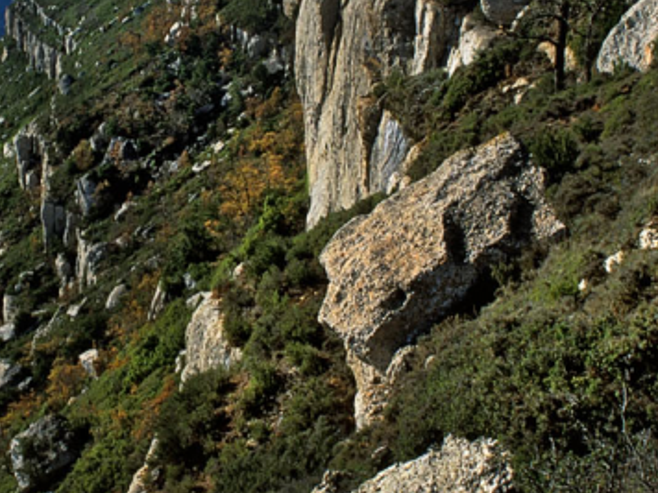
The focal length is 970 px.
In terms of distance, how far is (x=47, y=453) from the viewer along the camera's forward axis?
20150 millimetres

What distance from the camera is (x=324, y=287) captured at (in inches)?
666

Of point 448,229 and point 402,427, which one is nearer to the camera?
point 402,427

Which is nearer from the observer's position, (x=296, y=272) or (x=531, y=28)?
(x=296, y=272)

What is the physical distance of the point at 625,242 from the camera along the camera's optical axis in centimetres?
1236

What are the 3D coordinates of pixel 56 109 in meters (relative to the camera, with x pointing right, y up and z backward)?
(-15.69, 7.78, -53.32)

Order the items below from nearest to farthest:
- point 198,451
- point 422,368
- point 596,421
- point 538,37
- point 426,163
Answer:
point 596,421 → point 422,368 → point 198,451 → point 426,163 → point 538,37

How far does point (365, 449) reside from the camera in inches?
466

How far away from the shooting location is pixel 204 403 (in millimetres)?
15472

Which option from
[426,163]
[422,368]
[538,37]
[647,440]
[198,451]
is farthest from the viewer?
[538,37]

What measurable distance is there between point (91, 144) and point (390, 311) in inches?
1263

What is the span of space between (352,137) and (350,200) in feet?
5.12

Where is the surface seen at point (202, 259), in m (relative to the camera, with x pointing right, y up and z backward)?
(-3.73, -0.35, -27.62)

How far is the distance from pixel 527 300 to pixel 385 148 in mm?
9025

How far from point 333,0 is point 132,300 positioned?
12353 millimetres

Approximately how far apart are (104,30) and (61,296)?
1459 inches

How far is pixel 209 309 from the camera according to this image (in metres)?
19.3

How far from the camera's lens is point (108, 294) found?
3109 centimetres

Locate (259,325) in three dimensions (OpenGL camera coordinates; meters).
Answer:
(-1.27, -1.32, -16.68)

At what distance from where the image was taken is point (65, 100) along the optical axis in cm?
5662

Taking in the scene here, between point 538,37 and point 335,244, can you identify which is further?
point 538,37

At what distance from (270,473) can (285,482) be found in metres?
0.49

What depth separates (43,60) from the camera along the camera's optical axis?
73.7m
